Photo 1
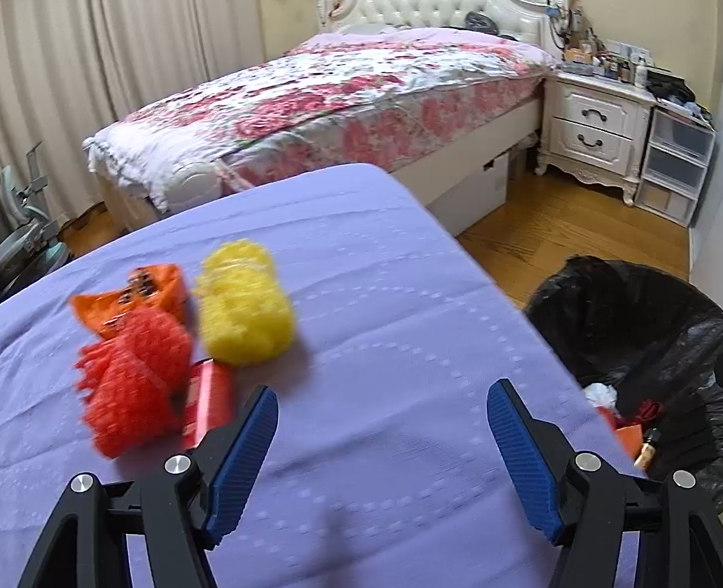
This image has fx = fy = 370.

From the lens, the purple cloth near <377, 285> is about 224 millimeters away.
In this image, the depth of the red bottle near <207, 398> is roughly 158 millimeters.
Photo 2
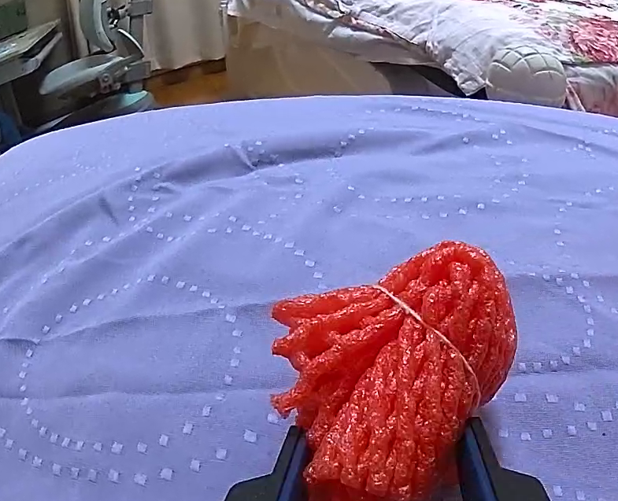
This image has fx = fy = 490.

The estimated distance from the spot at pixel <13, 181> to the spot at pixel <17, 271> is 150 millimeters.
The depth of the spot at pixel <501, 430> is 135 millimeters.
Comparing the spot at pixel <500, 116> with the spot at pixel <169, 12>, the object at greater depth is the spot at pixel <169, 12>.
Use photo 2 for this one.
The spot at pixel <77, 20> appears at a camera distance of 2163 millimeters.
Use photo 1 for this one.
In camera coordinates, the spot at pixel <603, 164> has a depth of 1352 millimeters.
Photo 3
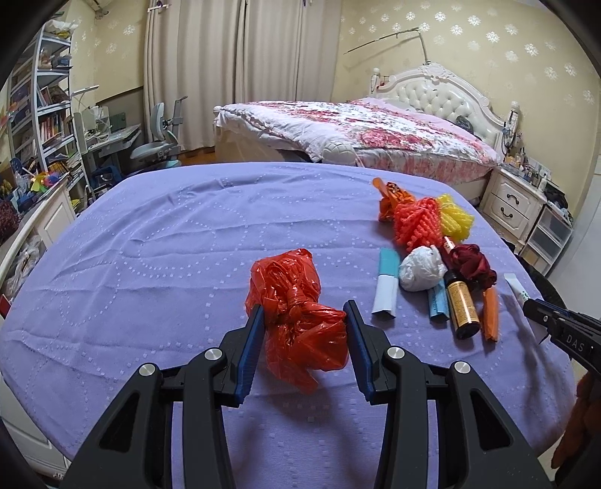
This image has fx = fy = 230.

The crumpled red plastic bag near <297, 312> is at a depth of 114 millimeters.
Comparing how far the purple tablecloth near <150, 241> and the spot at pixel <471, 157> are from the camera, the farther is the spot at pixel <471, 157>.
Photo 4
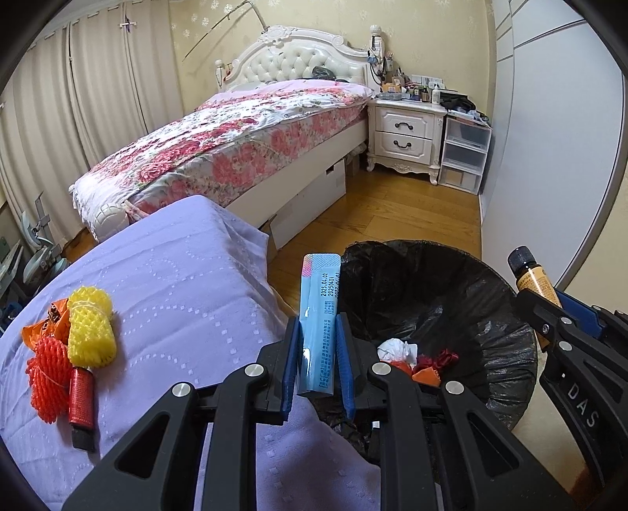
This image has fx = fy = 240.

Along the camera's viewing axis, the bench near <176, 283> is 187 millimeters out.
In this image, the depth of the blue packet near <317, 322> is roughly 119 millimeters.
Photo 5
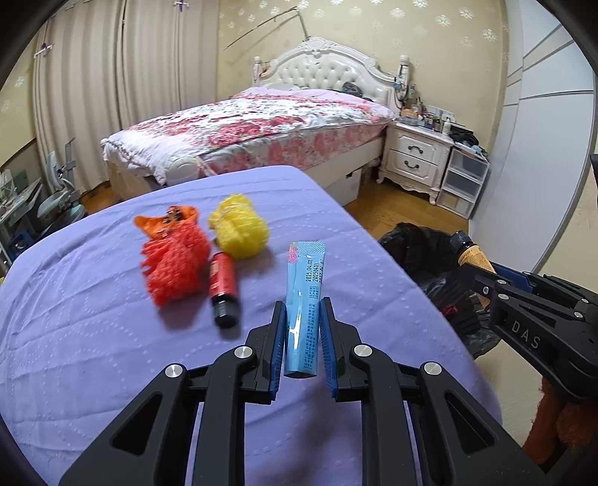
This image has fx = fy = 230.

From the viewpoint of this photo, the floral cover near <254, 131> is 708 millimeters away.
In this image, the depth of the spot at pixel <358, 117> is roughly 1181 millimeters.
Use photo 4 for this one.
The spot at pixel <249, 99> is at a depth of 1524 millimeters.
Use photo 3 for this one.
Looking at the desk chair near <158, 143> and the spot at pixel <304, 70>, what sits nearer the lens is the desk chair near <158, 143>.
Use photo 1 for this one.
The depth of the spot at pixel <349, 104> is 707 millimeters.
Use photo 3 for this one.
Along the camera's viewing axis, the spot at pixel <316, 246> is 243 millimeters out.
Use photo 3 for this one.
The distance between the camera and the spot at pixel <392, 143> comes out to 726 millimeters.
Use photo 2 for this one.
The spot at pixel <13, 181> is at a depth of 337 millimeters.
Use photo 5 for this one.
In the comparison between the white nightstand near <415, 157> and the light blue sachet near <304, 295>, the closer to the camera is the light blue sachet.
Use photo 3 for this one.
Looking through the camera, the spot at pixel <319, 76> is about 2491 millimeters away.
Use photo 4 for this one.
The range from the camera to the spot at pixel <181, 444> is 43 millimeters.
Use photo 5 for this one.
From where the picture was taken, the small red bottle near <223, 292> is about 176 millimeters away.
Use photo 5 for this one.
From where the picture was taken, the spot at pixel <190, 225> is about 190 millimeters away.
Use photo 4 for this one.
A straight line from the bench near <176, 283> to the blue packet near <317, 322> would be 143 millimeters long.
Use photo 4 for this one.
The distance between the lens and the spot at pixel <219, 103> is 1727 millimeters.
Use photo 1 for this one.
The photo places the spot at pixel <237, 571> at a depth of 111 millimeters.
